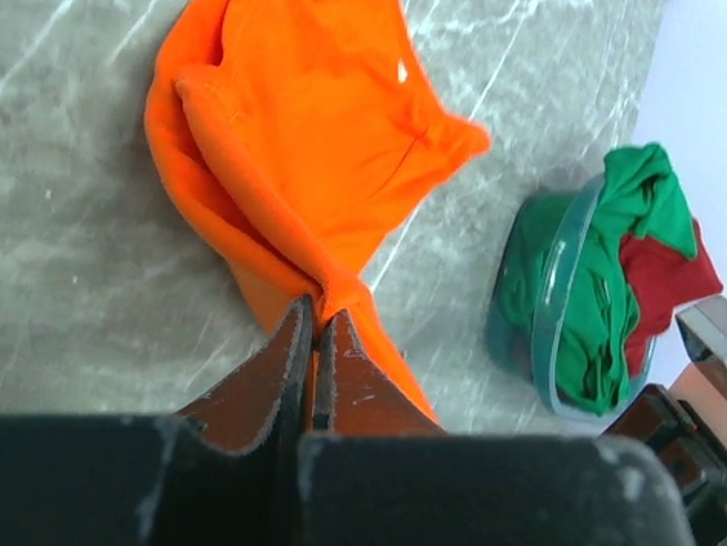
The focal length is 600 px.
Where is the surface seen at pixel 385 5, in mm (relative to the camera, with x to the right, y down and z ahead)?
(15, -182, 399)

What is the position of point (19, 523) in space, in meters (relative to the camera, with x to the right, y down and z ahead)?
(-0.018, 0.013, 0.030)

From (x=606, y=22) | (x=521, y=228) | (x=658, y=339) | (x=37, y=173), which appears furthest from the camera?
(x=658, y=339)

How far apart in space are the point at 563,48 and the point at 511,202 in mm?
185

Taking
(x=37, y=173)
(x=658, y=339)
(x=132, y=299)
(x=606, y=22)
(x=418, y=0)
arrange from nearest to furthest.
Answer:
(x=37, y=173)
(x=132, y=299)
(x=418, y=0)
(x=606, y=22)
(x=658, y=339)

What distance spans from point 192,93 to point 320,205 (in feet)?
0.447

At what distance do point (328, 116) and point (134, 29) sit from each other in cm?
13.2

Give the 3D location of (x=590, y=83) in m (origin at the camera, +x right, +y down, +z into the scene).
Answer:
(0.272, -0.227, 0.715)

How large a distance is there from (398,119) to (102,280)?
231 millimetres

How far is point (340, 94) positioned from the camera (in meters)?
0.387

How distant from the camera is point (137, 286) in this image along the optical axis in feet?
1.048

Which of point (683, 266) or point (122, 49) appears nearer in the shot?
point (122, 49)

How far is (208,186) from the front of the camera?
261mm

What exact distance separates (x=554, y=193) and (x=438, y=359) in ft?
0.849

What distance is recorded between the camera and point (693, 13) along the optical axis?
2.875 feet

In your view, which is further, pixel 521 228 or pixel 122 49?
pixel 521 228

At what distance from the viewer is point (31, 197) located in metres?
0.269

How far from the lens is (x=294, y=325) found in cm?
12.3

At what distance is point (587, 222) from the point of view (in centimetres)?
55.6

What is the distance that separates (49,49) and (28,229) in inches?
3.25

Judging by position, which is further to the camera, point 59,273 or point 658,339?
point 658,339

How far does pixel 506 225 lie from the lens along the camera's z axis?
619mm

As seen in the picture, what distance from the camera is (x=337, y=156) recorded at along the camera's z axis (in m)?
0.394
